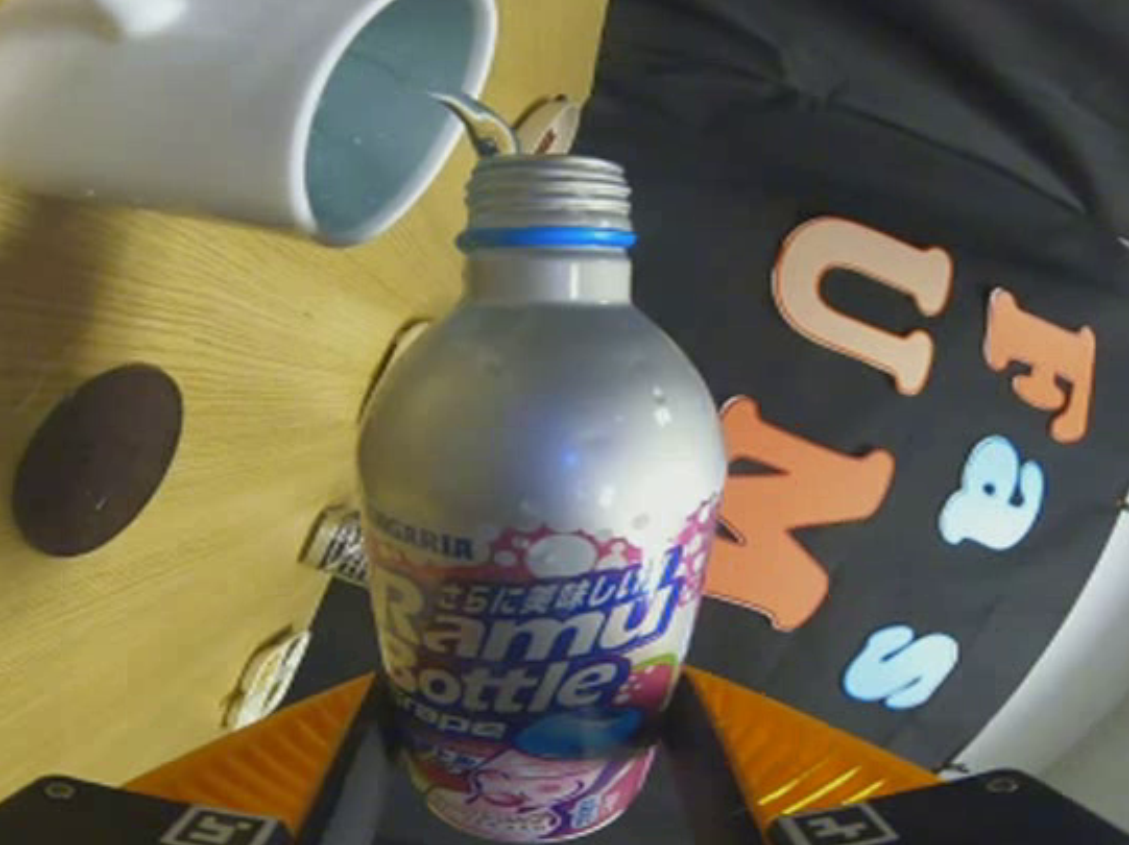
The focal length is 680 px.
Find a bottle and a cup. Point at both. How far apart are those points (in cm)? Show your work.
Bottle: at (537, 445), depth ≈ 9.2 cm
Cup: at (203, 74), depth ≈ 9.0 cm
Gap in the image plane ≈ 9.0 cm
Depth gap = 9.2 - 9.0 = 0.2 cm
Total distance = √(gap in the image plane² + depth gap²) = √(9.0² + 0.2²) = 9.0 cm
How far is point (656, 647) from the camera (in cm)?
11.1
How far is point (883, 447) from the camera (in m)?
0.803
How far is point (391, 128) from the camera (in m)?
0.155
